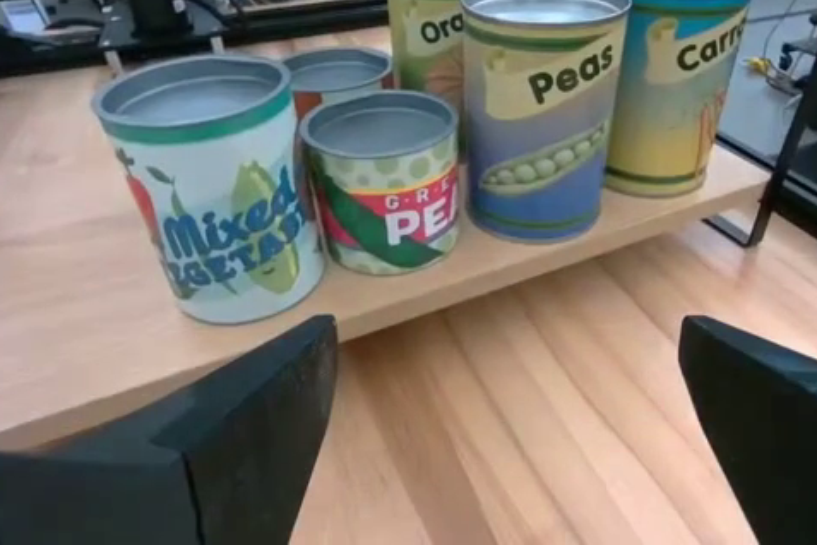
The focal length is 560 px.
> Is the shelf board at 64,341 at a distance of less than 0.1 m from the tips of the gripper fingers? Write 1 for yes and 0 for no.
0
> What is the depth value of the cylindrical silver-topped can at 223,233? Roughly is fine.
0.19 m or so.
> Relative to the gripper, how far over to the left or right is the cylindrical silver-topped can at 223,233? Roughly is fine.
Close to 0.09 m left.
